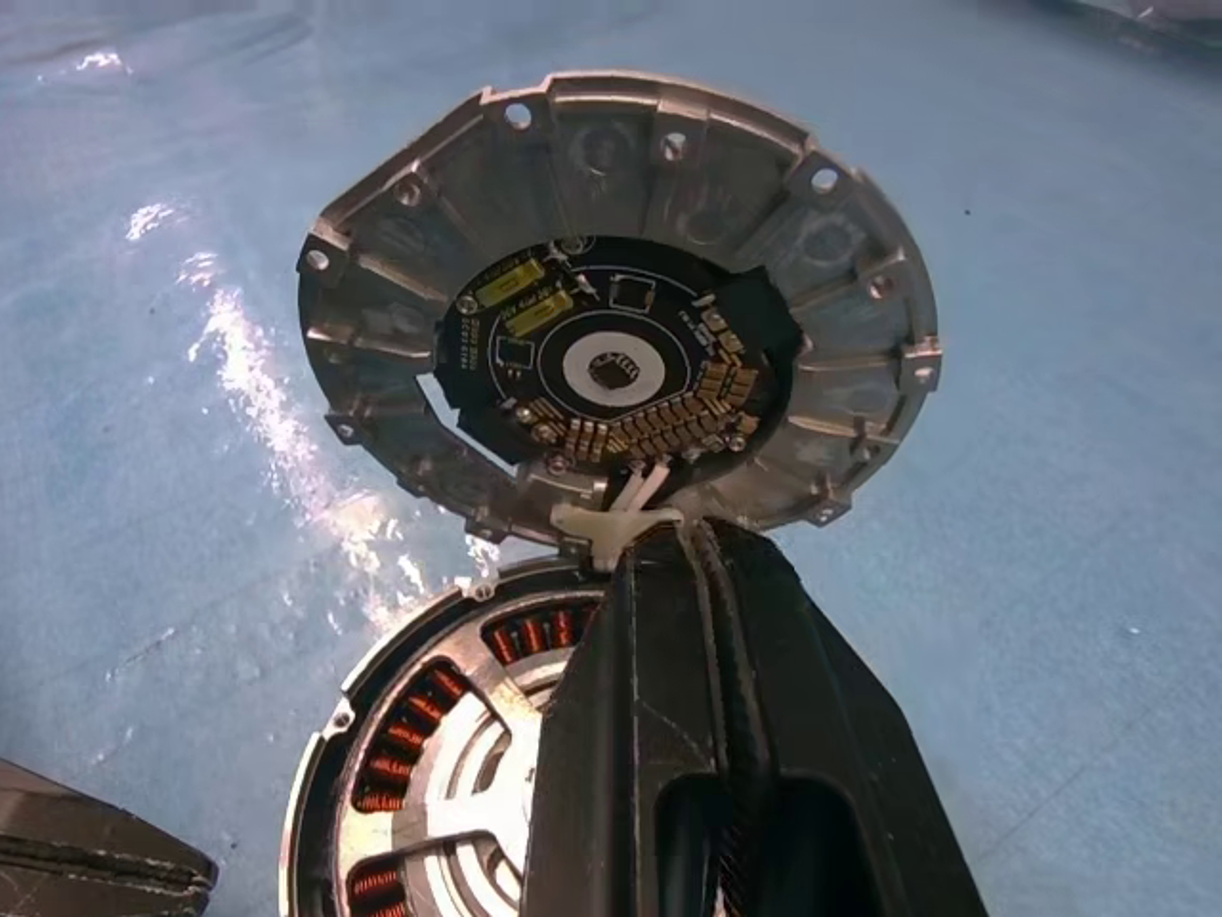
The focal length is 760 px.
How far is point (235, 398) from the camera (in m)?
0.241
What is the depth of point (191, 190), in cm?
33.1
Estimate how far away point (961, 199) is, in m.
0.317
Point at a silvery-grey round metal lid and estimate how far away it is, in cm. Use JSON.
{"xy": [485, 285], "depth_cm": 10.6}
